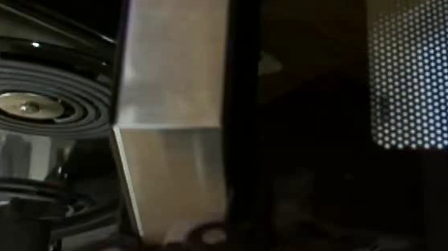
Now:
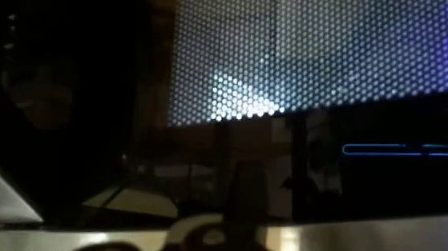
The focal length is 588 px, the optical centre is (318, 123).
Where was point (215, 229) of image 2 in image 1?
on the gripper
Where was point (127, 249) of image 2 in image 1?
on the gripper
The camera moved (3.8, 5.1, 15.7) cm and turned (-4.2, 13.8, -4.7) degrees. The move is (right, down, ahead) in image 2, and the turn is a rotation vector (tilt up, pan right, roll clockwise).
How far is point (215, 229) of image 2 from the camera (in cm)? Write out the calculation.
Same point in image 1: it moves with the camera, so can't triangulate
Depth ≈ 11.7 cm
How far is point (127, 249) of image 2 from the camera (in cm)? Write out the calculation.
Same point in image 1: it moves with the camera, so can't triangulate
Depth ≈ 11.0 cm
